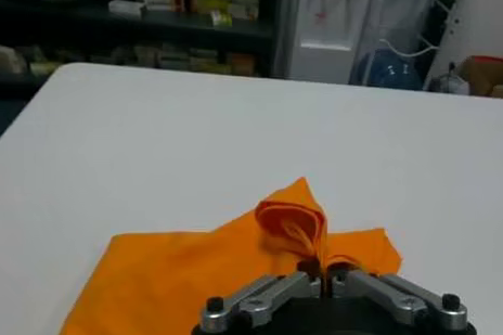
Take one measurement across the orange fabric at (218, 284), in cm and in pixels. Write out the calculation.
True size ≈ 30.3 cm
Edge pixels: (59, 334), (384, 233)
Size in pixels = √((384 - 59)² + (334 - 233)²) = 340 px
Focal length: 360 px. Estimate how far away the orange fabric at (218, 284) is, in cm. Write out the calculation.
Distance from the camera = focal length · true size / size in pixels = 360 · 30.3 / 340 = 32.1 cm
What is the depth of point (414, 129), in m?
0.576
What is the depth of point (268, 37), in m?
1.611
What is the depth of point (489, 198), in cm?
48.2
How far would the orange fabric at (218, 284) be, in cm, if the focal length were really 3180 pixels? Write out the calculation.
Distance from the camera = focal length · true size / size in pixels = 3180 · 30.3 / 340 = 283.4 cm
